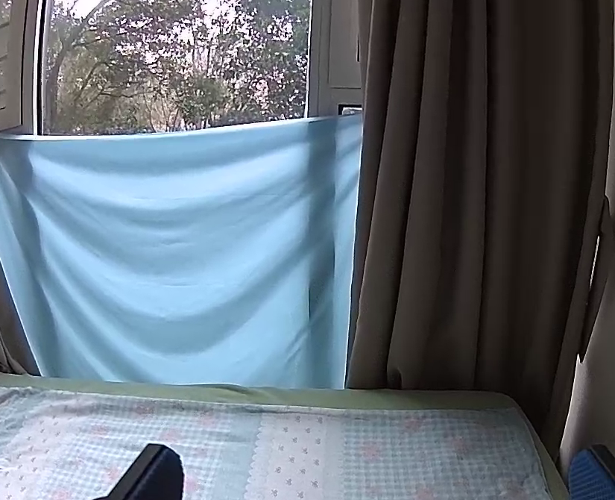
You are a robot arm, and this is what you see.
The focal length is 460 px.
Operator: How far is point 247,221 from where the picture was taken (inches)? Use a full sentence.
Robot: Relative to the camera, point 247,221 sits at a depth of 43.8 inches.
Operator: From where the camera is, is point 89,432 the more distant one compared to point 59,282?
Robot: No
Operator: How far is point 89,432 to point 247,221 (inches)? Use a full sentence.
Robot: The actual distance between point 89,432 and point 247,221 is close to 23.7 inches.
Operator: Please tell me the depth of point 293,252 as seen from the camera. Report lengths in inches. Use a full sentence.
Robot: Looking through the camera, point 293,252 is about 44.3 inches away.
